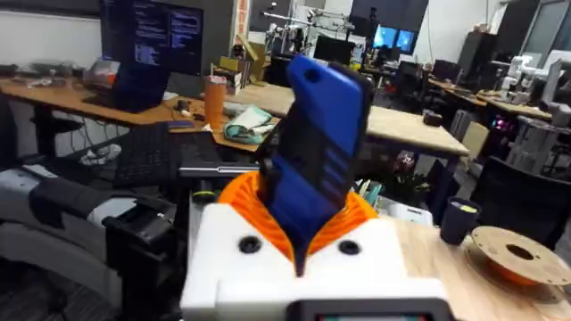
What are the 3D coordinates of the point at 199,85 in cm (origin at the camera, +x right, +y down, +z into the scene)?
(-57.6, -45.3, 208.6)

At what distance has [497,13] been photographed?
19.105 ft

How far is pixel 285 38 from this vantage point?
13.738 feet

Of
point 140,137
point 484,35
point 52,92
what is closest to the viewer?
point 140,137

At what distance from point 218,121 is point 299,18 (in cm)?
451.8

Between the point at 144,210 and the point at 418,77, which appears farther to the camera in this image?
the point at 418,77

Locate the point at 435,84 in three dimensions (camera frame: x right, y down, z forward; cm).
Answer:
(244.8, -120.2, 546.8)

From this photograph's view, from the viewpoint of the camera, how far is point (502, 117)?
399.0 cm

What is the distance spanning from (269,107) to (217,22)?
1215 mm

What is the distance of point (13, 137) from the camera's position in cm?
159.0

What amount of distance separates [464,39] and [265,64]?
4.579 m

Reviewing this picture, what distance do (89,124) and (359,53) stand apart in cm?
406.1

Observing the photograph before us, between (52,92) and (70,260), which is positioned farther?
(52,92)

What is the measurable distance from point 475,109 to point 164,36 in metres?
4.437

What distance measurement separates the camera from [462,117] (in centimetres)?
441.6

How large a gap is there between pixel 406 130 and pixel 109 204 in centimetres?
211.8

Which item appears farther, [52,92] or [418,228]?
[52,92]

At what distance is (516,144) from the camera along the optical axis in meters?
3.172

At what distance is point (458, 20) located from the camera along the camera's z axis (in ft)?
19.729

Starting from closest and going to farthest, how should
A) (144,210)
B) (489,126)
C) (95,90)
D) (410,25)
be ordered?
(144,210), (95,90), (489,126), (410,25)

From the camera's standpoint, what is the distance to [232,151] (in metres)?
1.506

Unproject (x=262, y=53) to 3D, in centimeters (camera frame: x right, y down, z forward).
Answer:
(-24.8, -94.9, 300.9)

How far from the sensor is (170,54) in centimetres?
188.8
